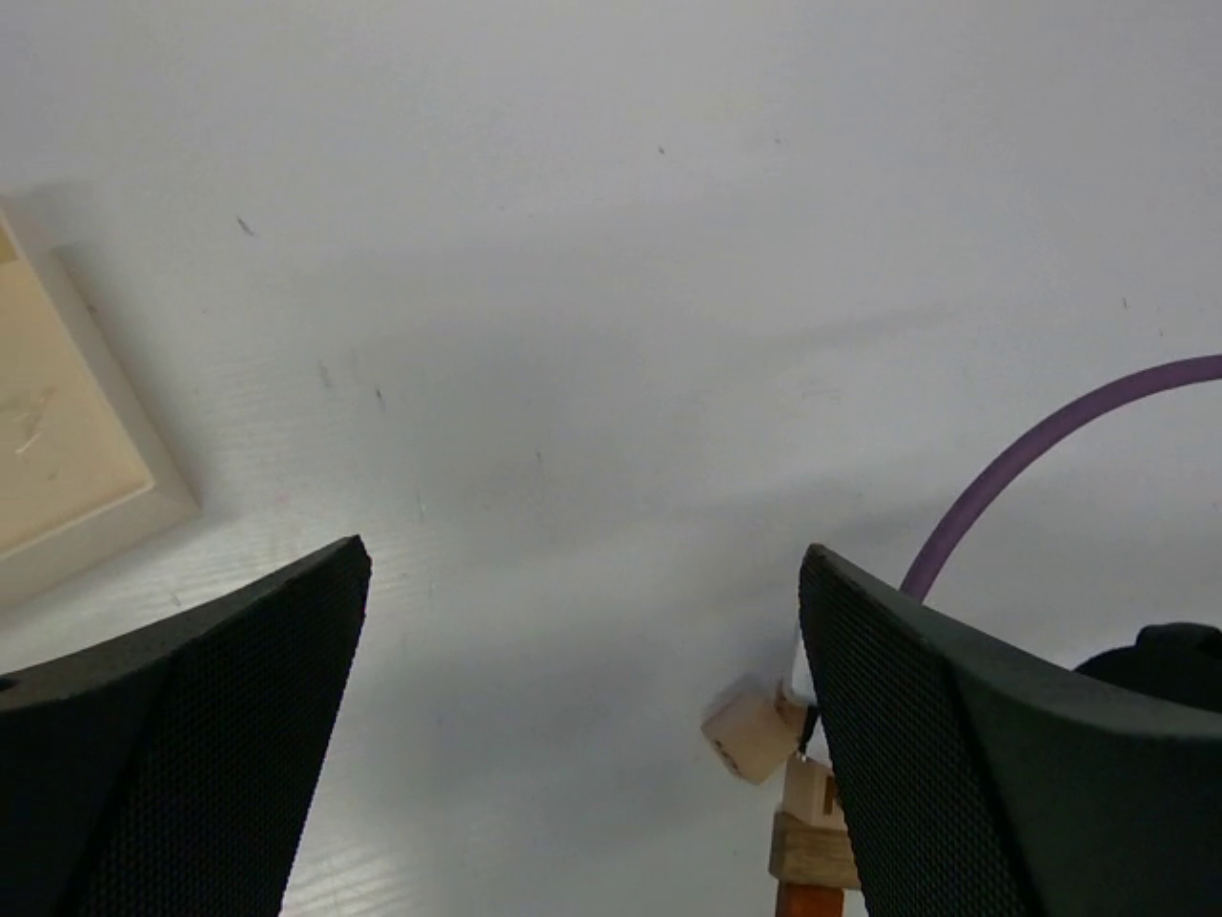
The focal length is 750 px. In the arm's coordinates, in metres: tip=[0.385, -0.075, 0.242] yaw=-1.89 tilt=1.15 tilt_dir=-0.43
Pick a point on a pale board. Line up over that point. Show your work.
Pale board: pixel (58, 459)
Spot straight below the gripper: (482, 615)
Gap right in the image ≈ -0.192 m
Gap up in the image ≈ 0.063 m
Image right, in the arm's axes = (cos(yaw), sin(yaw)) = (cos(-1.89), sin(-1.89)) = (-0.314, -0.949)
Image up, in the arm's axes = (-sin(yaw), cos(yaw)) = (0.949, -0.314)
Move = gap right × image right + gap up × image up = -0.192 × (-0.314, -0.949) + 0.063 × (0.949, -0.314) = (0.120, 0.162) m
New position = tip + move = (0.385, -0.075) + (0.120, 0.162) = (0.505, 0.087) m
Length of the move = √(0.120² + 0.162²) = 0.202 m
Lined up to begin with (within 0.02 m)? 0.202 ≥ 0.02, so no
